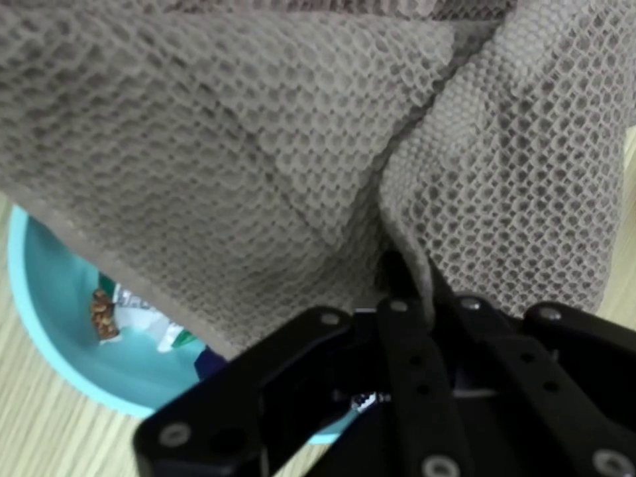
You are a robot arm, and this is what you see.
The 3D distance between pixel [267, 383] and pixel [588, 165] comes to 128 millimetres.
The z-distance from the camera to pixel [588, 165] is 158 millimetres.
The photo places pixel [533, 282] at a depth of 173 millimetres.
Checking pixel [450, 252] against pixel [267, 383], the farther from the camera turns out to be pixel [450, 252].
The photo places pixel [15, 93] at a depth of 112 millimetres.
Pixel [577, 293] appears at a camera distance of 175 millimetres.
